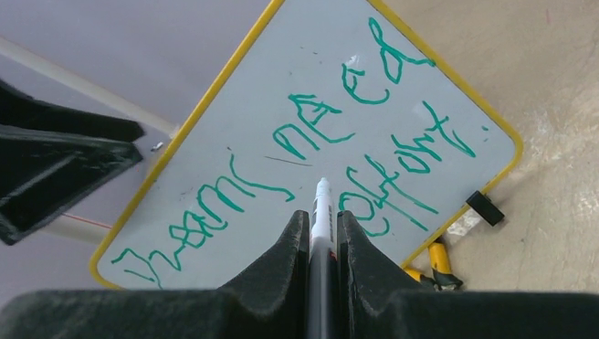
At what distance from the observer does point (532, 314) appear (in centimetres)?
3.1

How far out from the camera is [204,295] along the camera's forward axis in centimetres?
4.2

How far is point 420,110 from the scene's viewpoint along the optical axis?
266 mm

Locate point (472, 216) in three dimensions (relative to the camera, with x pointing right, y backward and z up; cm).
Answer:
(14.5, -32.1, -3.9)

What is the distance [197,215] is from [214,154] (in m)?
0.052

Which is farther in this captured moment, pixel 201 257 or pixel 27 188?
pixel 201 257

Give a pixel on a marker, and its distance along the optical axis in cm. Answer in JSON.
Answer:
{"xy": [322, 255], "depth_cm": 11.3}

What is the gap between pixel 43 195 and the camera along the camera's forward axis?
24.3cm

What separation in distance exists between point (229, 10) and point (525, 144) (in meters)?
0.570

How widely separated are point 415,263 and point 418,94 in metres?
0.154

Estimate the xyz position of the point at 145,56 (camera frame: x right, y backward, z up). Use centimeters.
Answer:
(-30.2, -80.8, 22.3)

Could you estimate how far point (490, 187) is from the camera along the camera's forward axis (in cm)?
29.7

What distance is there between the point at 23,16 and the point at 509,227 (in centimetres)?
84.5

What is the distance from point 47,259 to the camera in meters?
0.805

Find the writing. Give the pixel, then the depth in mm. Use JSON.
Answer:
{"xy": [381, 195], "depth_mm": 297}

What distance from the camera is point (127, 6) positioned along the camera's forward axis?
2.346ft

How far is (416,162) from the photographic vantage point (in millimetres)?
285

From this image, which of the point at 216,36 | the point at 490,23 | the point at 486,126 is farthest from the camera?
the point at 216,36

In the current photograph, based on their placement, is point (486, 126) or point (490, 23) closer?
point (486, 126)
